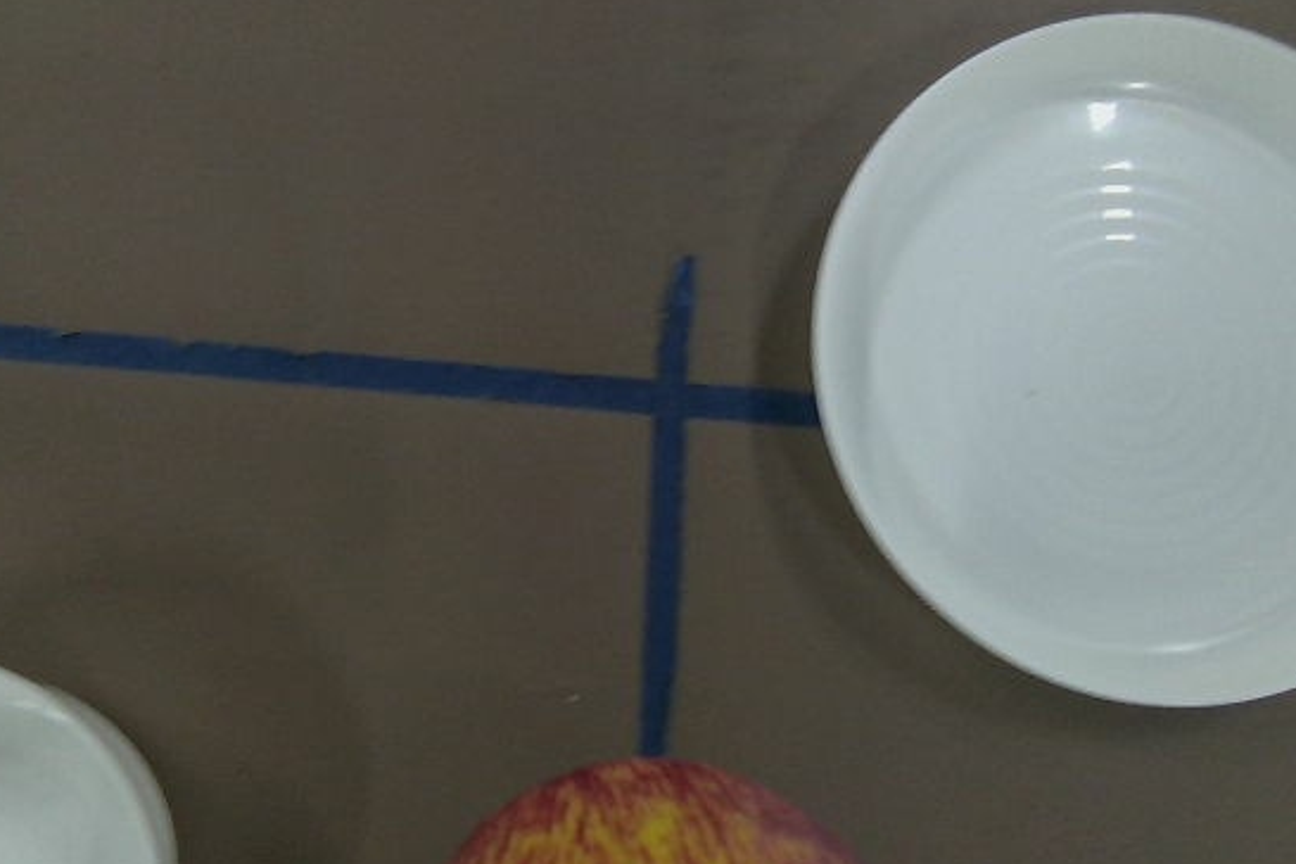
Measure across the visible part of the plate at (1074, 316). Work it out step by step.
Real size: about 17.8 cm
Edge pixels: (1072, 22), (1072, 687)
Apparent size = 687 - 22 = 665 px
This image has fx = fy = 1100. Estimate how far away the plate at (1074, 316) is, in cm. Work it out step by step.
Depth = focal length * real size / apparent size = 1100 * 17.8 / 665 = 29.4 cm
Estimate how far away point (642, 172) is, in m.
0.309
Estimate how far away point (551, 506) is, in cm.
30.4
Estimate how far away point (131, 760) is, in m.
0.290
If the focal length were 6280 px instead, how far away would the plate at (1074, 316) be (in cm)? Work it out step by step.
Depth = focal length * real size / apparent size = 6280 * 17.8 / 665 = 168.1 cm
